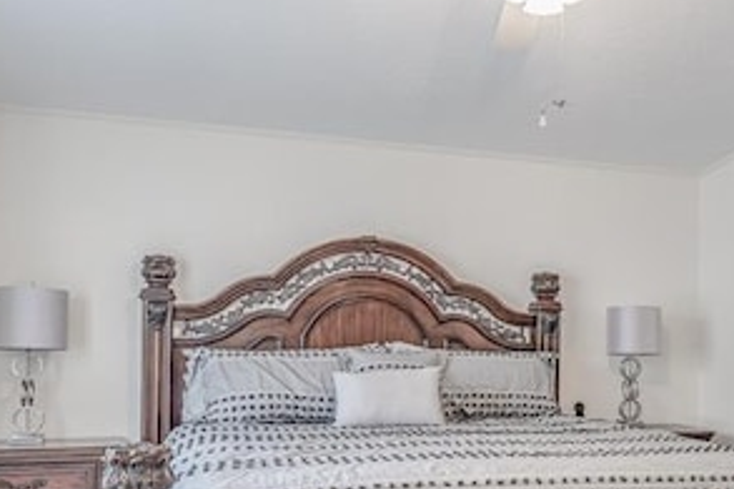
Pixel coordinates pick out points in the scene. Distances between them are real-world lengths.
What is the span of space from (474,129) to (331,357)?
1.40m

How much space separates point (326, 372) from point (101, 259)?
127 centimetres

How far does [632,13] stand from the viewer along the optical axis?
3410mm

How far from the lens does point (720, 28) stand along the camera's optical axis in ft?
11.4

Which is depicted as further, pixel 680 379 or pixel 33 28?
pixel 680 379

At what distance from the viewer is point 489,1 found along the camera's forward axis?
3.34m

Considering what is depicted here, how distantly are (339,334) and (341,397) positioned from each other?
80 cm

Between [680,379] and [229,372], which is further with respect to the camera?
[680,379]

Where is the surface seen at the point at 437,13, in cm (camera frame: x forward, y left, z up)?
(345, -29, 88)

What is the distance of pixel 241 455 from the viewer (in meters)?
2.65

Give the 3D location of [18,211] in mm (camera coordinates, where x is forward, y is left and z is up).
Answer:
(4392, 1595, 132)

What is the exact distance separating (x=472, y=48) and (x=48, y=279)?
7.45 ft

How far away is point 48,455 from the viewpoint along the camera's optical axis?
3774 millimetres

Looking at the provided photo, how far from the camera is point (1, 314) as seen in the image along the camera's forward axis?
158 inches

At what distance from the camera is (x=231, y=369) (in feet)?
13.1

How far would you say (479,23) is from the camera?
11.5 ft

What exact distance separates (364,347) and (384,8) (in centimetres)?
170

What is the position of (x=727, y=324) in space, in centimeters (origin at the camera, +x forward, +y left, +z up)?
(475, -209, -46)

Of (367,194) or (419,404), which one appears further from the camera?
(367,194)

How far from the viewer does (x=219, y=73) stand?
4.00m

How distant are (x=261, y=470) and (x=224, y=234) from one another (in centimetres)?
231
